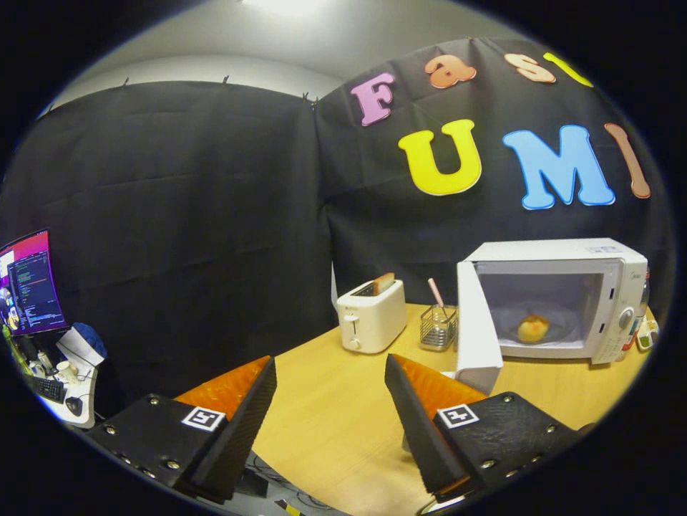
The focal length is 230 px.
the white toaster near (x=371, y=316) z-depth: 0.51 meters.
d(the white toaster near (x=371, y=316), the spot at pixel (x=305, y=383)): 0.23 meters.
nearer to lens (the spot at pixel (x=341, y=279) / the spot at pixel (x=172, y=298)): The spot at pixel (x=172, y=298).
